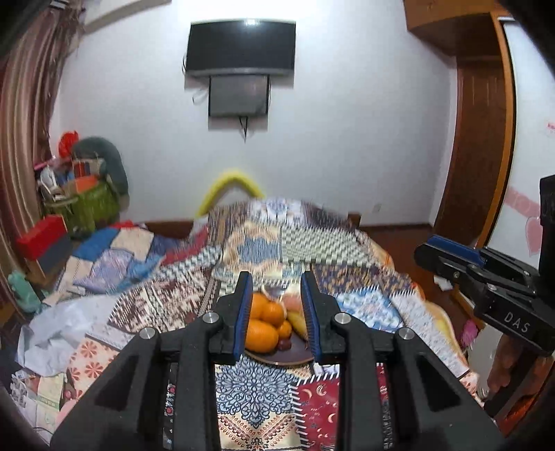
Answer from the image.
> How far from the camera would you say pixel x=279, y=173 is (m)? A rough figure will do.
1.55m.
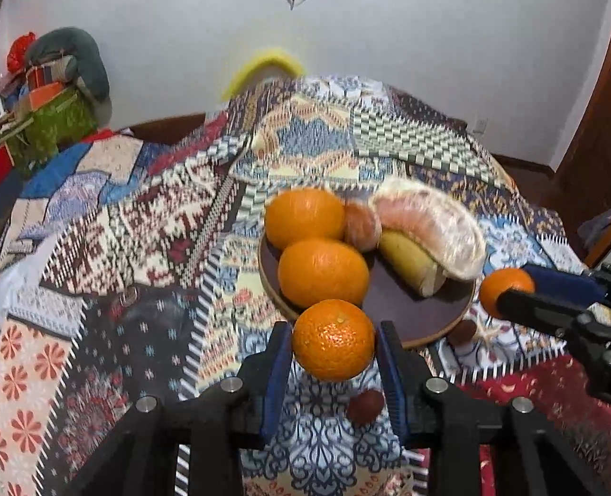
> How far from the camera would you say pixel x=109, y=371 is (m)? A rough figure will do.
0.17m.
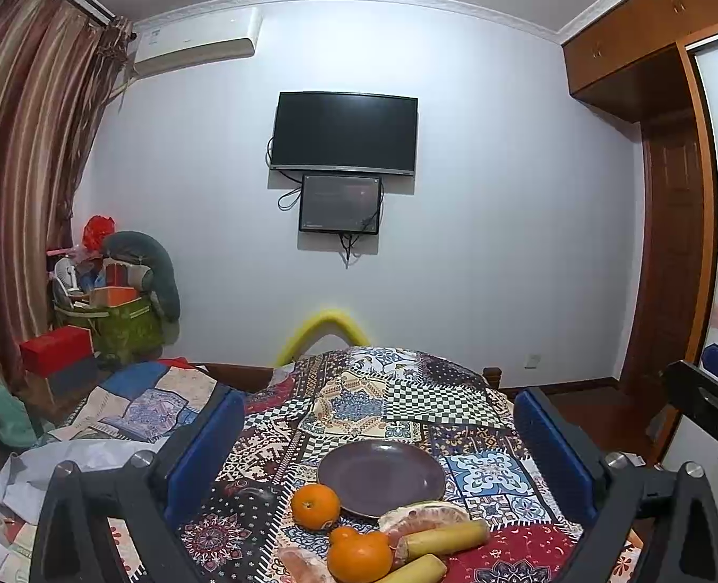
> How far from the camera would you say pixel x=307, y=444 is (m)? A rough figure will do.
0.55m.
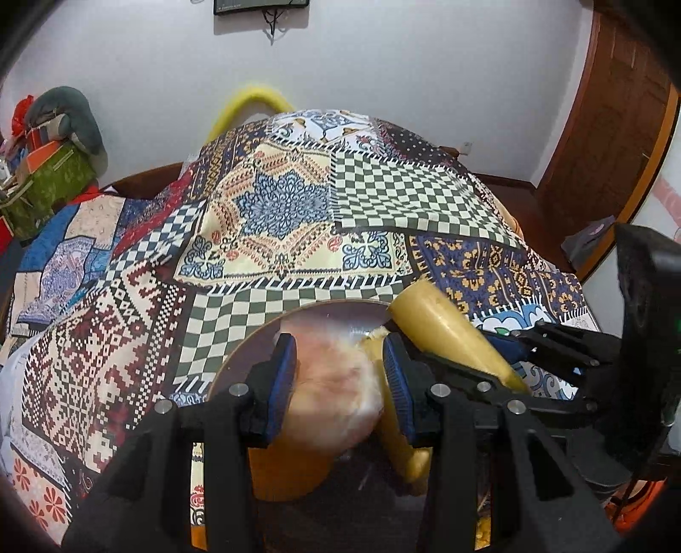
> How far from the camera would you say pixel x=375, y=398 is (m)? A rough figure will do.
0.10m.
